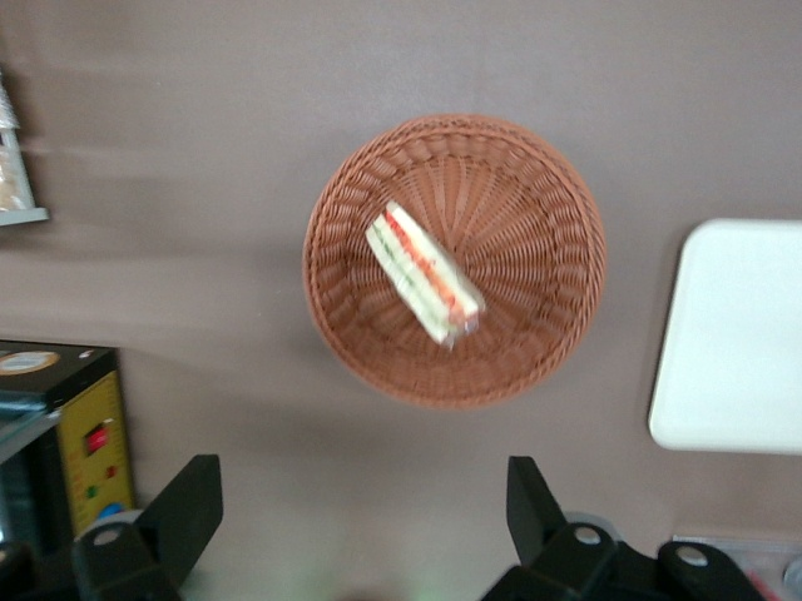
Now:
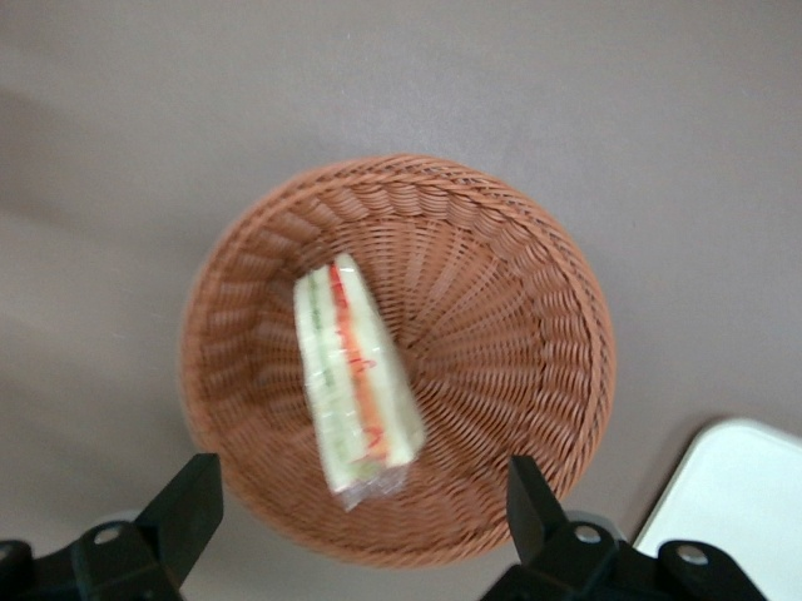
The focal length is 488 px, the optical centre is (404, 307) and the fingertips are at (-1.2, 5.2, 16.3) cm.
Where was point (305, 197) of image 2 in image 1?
[353, 173]
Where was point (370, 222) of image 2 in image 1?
[399, 175]
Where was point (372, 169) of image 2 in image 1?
[390, 138]
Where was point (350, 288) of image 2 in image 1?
[402, 221]
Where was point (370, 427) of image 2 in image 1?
[446, 298]
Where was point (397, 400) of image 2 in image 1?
[458, 277]
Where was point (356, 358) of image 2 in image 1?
[422, 262]
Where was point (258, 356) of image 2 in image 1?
[356, 293]
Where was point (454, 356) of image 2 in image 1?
[487, 245]
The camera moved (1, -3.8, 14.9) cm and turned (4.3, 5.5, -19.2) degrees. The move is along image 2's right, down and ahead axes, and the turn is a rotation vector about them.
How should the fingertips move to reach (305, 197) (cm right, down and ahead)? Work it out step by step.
Match in image 1: (353, 173)
Lens distortion: small
With the camera's turn undone = (353, 173) rotated by (-4.3, -5.5, 19.2) degrees = (348, 193)
Parallax in x = 348 - 305 = 43 px
Pixels from centre = 348 - 404 = -56 px
Depth = (focal length * move right - pixels from centre * move ahead) / parallax = (488 * 1 - (-56) * 14.9) / 43 = (488 - (-834.4)) / 43 = 1322.4 / 43 = 30.8 cm
Right of the camera = (x - centre x) * depth / focal length = (305 - 404) * 30.8 / 488 = -6.2 cm
Down from the camera = (y - centre y) * depth / focal length = (197 - 307) * 30.8 / 488 = -6.9 cm
Offset = (right, down, depth) - fingertips = (-6.2, -6.9, 30.8) - (-1.2, 5.2, 16.3) = (-5.0, -12.1, 14.5) cm
Between the fingers? no
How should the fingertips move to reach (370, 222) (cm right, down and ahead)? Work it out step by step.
Match in image 1: (399, 175)
Lens distortion: small
With the camera's turn undone = (399, 175) rotated by (-4.3, -5.5, 19.2) degrees = (390, 211)
Parallax in x = 390 - 370 = 20 px
Pixels from centre = 390 - 404 = -14 px
Depth = (focal length * move right - pixels from centre * move ahead) / parallax = (488 * 1 - (-14) * 14.9) / 20 = (488 - (-208.6)) / 20 = 696.6 / 20 = 34.8 cm
Right of the camera = (x - centre x) * depth / focal length = (370 - 404) * 34.8 / 488 = -2.4 cm
Down from the camera = (y - centre y) * depth / focal length = (222 - 307) * 34.8 / 488 = -6.1 cm
Offset = (right, down, depth) - fingertips = (-2.4, -6.1, 34.8) - (-1.2, 5.2, 16.3) = (-1.2, -11.3, 18.5) cm
Between the fingers? no
